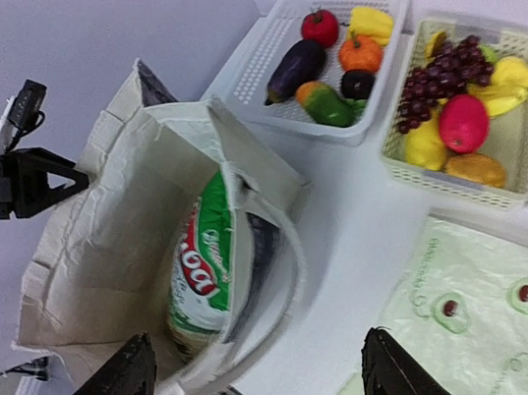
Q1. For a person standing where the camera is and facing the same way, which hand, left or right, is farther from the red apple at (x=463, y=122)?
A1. left

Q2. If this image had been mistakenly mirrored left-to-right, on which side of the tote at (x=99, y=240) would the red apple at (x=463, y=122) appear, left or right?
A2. left

